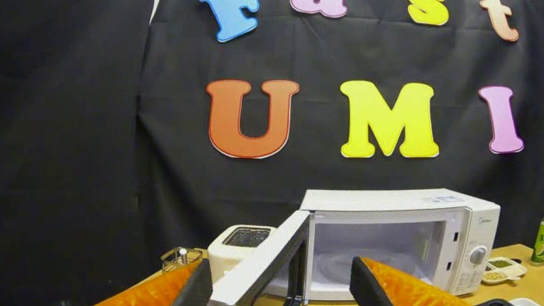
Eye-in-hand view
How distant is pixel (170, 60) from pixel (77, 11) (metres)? 0.438m
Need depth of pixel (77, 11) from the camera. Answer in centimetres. 60.6cm
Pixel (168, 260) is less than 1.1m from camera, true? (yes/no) yes
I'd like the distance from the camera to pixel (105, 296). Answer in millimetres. 734mm
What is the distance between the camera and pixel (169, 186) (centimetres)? 95.3cm
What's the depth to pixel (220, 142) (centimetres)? 92.1cm
